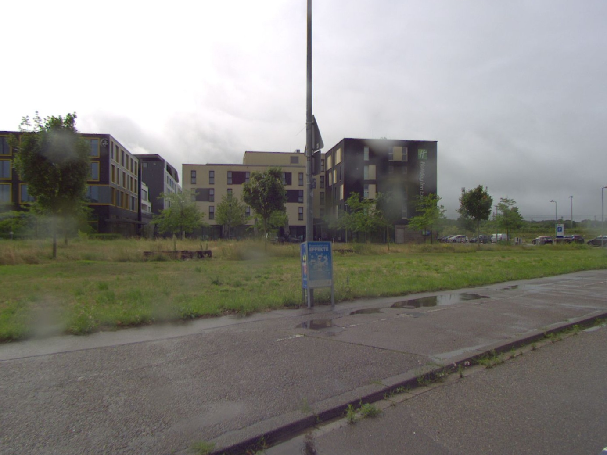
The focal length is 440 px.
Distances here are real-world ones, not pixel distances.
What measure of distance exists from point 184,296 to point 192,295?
0.68 meters

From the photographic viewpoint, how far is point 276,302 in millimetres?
8347

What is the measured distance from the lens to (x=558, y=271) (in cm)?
1705

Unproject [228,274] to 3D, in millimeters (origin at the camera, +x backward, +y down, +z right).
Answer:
(-14031, 1488, -2464)

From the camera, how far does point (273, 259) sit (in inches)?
944

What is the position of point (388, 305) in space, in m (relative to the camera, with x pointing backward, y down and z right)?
(-9.01, 1.53, 1.72)

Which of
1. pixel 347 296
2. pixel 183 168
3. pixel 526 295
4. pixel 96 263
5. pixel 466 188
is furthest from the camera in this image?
pixel 183 168

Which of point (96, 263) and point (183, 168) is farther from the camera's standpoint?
point (183, 168)

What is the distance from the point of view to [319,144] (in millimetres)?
8637

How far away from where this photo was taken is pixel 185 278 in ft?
41.9

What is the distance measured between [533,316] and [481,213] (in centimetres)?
3576

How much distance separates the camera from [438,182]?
2870 inches

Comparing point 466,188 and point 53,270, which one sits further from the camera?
point 466,188

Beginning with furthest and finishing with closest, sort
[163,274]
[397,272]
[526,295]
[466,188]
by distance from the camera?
[466,188], [397,272], [163,274], [526,295]

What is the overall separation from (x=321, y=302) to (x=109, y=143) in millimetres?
64114

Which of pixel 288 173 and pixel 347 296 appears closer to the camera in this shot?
pixel 347 296

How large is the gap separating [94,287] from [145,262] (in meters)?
9.30

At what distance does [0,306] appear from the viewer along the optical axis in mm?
7556

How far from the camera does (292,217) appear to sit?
256 ft

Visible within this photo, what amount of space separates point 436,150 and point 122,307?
71346mm

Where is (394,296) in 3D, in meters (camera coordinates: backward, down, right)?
(-10.28, 1.54, 2.10)

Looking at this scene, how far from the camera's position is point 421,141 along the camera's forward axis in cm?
7282

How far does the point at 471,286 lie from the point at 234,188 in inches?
2613
